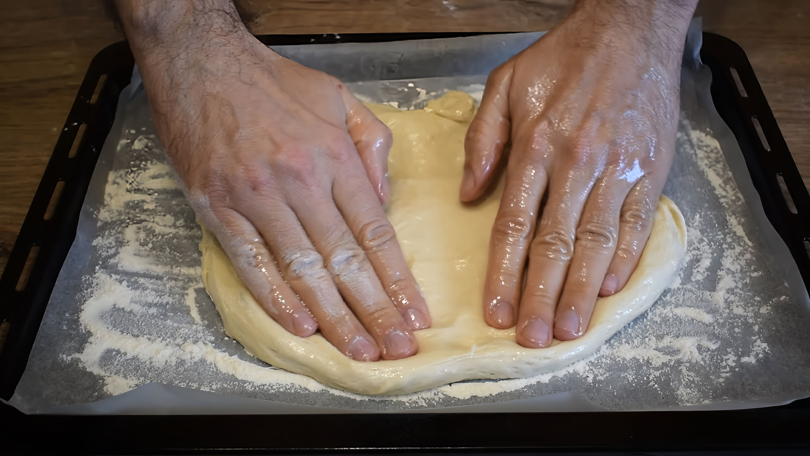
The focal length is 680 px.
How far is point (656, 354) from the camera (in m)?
0.356
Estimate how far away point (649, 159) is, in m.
0.377
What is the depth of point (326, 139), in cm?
36.0
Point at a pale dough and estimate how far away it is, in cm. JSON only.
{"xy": [439, 274], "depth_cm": 37.4}
